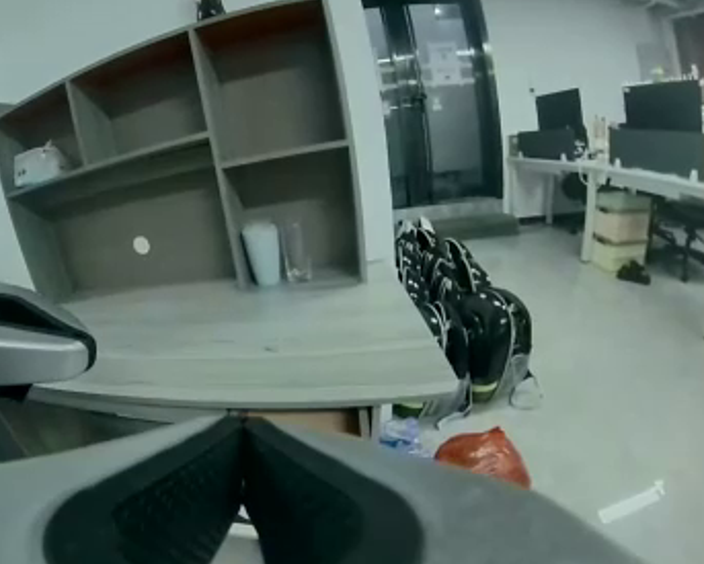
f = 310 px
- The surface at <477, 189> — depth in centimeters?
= 348.6
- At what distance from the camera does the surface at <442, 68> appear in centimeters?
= 295.8
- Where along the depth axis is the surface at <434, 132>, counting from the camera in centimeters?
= 320.7
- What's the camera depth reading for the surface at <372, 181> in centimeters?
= 70.3
